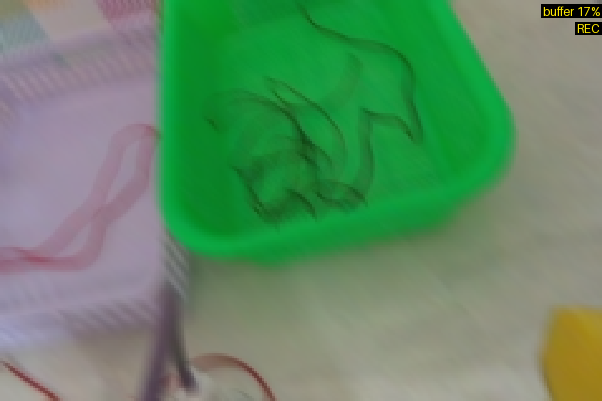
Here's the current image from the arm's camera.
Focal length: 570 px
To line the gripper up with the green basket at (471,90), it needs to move 16.6 centimetres right.
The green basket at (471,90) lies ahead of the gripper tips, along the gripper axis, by 32.8 centimetres.
